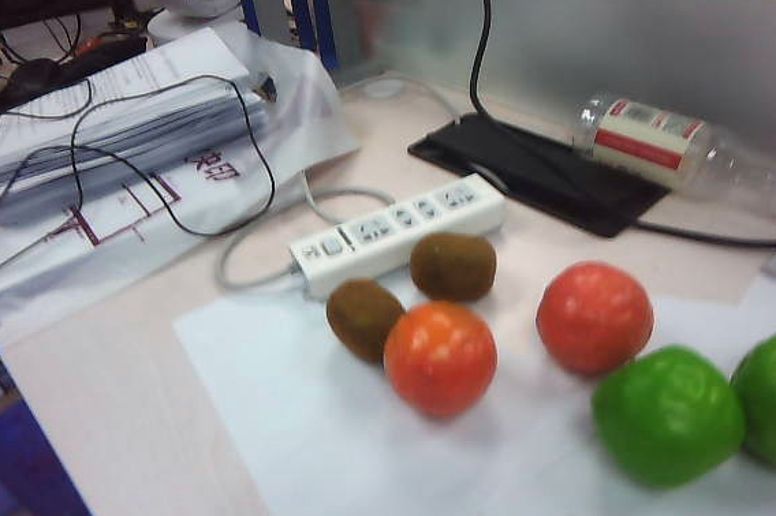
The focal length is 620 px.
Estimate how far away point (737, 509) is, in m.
0.365
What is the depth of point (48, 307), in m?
0.588
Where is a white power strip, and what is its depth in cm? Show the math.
Position in the image: (369, 246)
Endpoints: (302, 272), (499, 192)
Apparent span = sqrt((499 - 302)**2 + (272 - 192)**2) = 213 px
Physical span ~ 19.5 cm
Depth = focal length * physical span / apparent span = 620 * 19.5 / 213 = 56.8 cm
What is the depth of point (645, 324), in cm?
41.3
